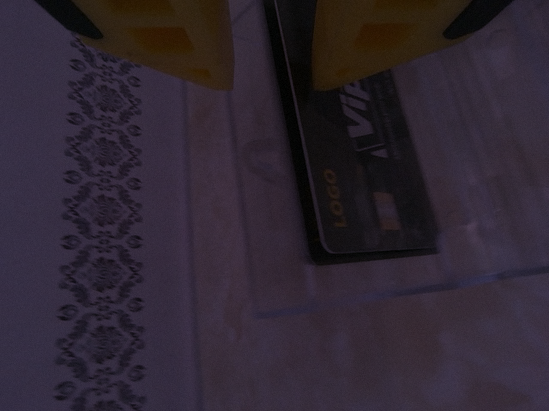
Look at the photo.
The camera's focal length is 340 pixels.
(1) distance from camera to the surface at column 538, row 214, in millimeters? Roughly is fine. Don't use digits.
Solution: One hundred twenty-six millimetres.
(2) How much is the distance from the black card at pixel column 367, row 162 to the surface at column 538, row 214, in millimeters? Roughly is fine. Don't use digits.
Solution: Seventy-five millimetres.
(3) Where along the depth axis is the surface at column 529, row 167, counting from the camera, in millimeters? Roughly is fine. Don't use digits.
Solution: One hundred twenty-nine millimetres.
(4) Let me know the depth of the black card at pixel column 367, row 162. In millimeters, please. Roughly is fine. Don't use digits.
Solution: One hundred six millimetres.
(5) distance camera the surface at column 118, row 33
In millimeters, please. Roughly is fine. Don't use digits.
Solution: Sixty-two millimetres.
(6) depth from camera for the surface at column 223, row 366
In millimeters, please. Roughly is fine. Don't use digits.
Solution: Two hundred seventy-one millimetres.
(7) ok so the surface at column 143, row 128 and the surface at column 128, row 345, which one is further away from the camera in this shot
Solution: The surface at column 143, row 128.
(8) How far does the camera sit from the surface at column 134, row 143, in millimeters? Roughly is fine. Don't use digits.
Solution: Three hundred fifty-two millimetres.
